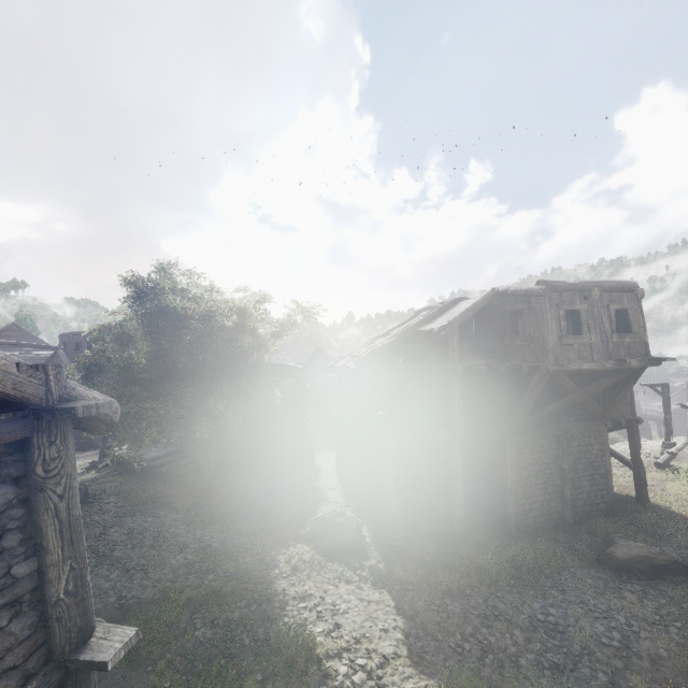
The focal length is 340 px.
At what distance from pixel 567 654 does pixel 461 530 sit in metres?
4.77

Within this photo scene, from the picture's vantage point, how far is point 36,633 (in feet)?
12.6

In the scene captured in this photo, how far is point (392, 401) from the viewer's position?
2041 cm

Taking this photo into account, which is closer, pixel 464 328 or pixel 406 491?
pixel 464 328

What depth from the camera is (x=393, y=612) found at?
366 inches

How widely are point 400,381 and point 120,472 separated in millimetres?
17834

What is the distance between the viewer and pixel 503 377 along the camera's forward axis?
13.9m

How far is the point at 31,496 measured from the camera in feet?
12.8

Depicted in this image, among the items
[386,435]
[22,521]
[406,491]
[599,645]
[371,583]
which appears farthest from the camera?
[406,491]

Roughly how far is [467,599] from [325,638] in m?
4.40

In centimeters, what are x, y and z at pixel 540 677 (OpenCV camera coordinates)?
(448, 762, 786)

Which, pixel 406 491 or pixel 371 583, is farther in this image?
pixel 406 491

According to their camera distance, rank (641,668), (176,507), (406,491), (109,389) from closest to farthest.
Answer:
1. (641,668)
2. (109,389)
3. (176,507)
4. (406,491)

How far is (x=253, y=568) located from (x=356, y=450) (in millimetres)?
7127

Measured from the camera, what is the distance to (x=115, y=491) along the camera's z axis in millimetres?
17375

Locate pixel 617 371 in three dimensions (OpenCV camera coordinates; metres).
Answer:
(10.56, 1.06, 13.27)

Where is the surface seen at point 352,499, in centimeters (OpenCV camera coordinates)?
(39, 760, 1683)

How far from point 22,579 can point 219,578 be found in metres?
8.19

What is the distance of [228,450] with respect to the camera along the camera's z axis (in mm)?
22719

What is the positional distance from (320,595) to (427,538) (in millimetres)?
5310

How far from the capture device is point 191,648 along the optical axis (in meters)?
7.80

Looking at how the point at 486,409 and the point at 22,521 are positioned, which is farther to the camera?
the point at 486,409

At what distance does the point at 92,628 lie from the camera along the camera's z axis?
4.28 m
